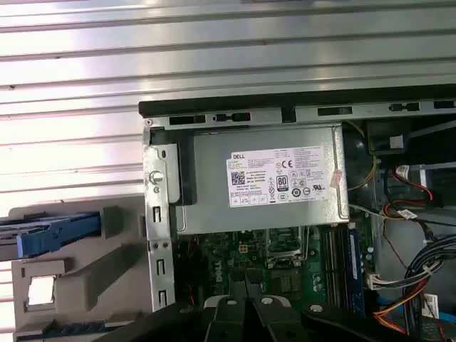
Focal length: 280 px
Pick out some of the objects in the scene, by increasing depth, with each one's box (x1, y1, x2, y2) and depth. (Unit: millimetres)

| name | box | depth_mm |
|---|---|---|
| blue plastic part | [0, 212, 101, 259] | 218 |
| square silver CPU chip | [177, 124, 348, 234] | 220 |
| colored wire bundle | [382, 167, 434, 220] | 312 |
| colored wire bundle | [347, 121, 377, 191] | 325 |
| colored wire bundle | [374, 280, 427, 334] | 329 |
| colored wire bundle | [372, 262, 443, 290] | 333 |
| blue plastic part | [17, 322, 122, 341] | 345 |
| green motherboard | [200, 227, 325, 309] | 353 |
| green motherboard | [352, 213, 375, 272] | 363 |

